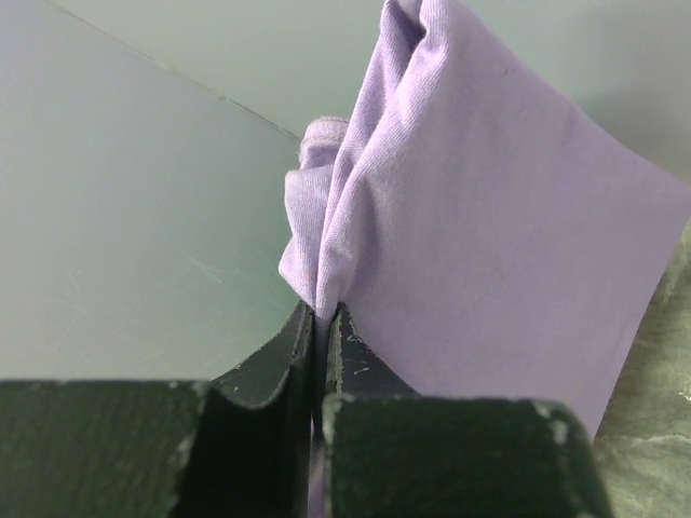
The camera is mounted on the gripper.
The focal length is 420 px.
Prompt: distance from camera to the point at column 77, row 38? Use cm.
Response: Approx. 31.4cm

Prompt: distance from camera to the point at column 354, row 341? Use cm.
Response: Approx. 10.5cm

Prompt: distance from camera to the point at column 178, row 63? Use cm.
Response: Approx. 34.1cm

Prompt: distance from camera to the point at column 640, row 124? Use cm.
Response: Approx. 23.6cm

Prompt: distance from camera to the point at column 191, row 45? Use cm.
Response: Approx. 31.0cm

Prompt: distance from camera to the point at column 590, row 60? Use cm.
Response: Approx. 19.9cm

